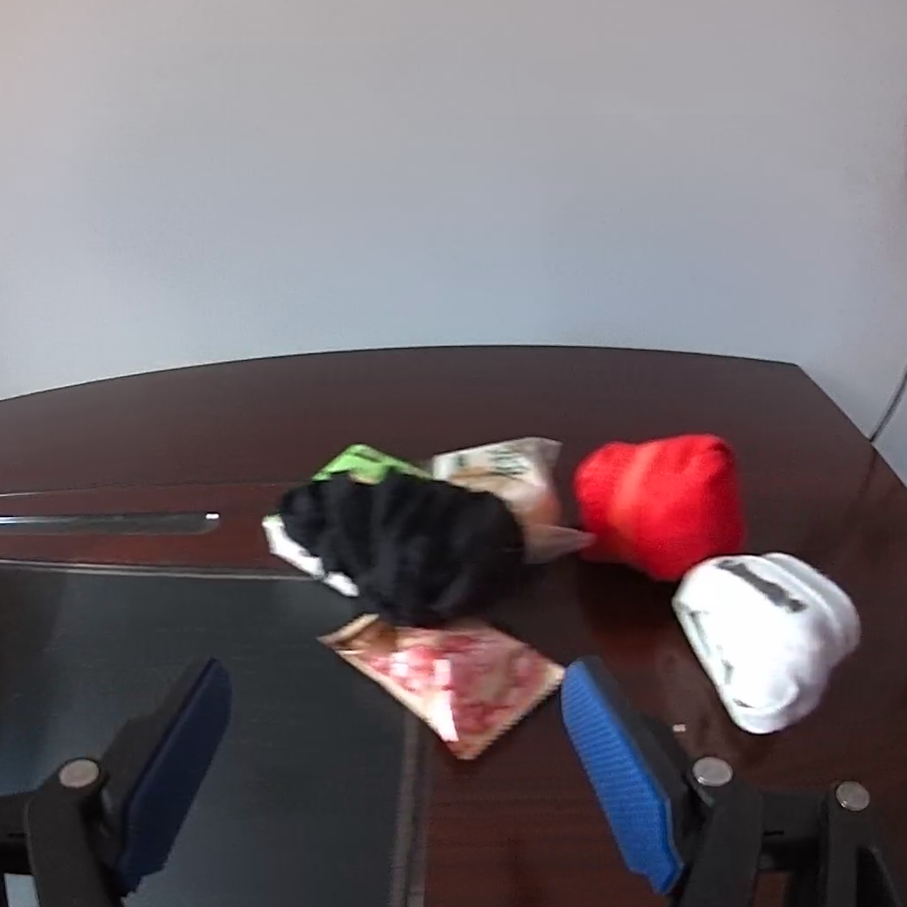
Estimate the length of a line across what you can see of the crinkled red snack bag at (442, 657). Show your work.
True size ≈ 4.1 cm
Opposite edges: (403, 704), (474, 621)
Apparent size = √((474 − 403)² + (704 − 621)²) = 109 px
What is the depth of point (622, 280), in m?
0.380
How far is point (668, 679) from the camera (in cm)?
19.0
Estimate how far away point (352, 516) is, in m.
0.190
